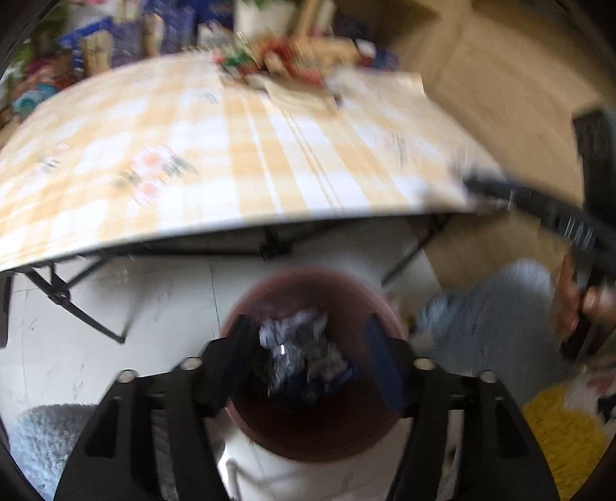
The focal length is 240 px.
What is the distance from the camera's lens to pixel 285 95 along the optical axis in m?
0.260

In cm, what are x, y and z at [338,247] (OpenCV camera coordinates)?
(10.7, -3.1, 78.9)

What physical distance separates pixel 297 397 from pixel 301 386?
23 mm

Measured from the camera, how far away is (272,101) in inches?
10.08

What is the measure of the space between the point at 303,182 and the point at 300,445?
0.298 meters

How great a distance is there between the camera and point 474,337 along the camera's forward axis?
11.29 inches

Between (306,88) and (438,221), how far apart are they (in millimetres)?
420

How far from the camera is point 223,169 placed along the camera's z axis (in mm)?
171

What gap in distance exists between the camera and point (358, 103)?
1.074 feet

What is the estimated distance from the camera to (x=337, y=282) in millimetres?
334

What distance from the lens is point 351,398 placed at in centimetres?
35.2

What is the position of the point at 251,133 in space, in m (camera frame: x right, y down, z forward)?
(-0.053, -0.119, 0.204)

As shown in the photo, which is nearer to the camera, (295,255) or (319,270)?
(319,270)

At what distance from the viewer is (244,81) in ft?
0.873

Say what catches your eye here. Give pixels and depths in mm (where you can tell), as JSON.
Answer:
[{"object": "yellow rug", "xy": [558, 435]}, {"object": "reddish-brown bin", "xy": [346, 435], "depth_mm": 249}]

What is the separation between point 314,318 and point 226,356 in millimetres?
344

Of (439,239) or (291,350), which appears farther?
(439,239)

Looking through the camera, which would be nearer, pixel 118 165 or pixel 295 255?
pixel 118 165
